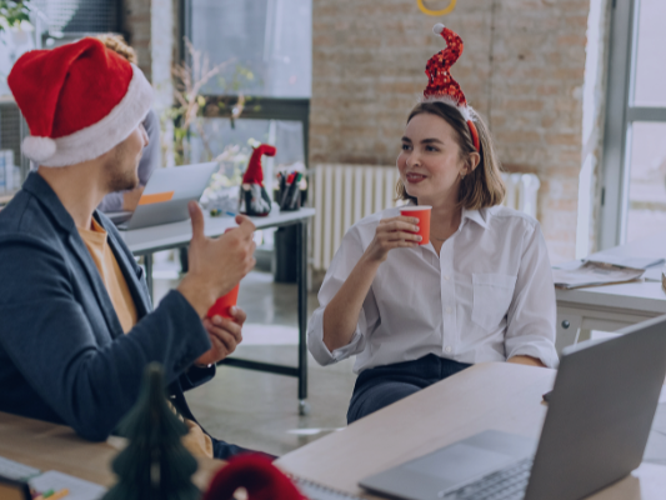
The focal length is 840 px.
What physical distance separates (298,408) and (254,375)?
49cm

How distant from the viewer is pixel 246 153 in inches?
223

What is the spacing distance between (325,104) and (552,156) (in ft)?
4.65

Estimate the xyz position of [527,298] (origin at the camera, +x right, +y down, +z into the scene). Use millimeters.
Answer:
(454, 112, 1971)

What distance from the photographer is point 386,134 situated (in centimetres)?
495

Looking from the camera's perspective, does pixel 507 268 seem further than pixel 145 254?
No

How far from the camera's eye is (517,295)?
1.99 metres

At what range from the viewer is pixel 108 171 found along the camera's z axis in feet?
4.50

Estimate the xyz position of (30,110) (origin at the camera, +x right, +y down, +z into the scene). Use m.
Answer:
(-0.47, -0.21, 1.30)

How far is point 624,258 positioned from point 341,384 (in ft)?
4.80

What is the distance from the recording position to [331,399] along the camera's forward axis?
11.6 ft

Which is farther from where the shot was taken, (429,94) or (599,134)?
(599,134)

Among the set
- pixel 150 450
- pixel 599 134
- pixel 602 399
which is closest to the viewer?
pixel 150 450

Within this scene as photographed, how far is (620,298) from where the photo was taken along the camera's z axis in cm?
230

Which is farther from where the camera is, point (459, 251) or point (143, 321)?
point (459, 251)

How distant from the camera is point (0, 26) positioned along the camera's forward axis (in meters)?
4.44

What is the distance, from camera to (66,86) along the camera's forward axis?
4.21 ft

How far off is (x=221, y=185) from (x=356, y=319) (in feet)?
12.5

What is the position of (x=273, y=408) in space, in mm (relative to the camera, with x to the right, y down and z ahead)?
(-243, 640, 3421)

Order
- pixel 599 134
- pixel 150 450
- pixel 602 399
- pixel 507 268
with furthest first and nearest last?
pixel 599 134, pixel 507 268, pixel 602 399, pixel 150 450

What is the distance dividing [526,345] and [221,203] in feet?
5.88

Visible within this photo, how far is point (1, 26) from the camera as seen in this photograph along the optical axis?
14.6 feet

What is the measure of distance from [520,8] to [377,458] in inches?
149
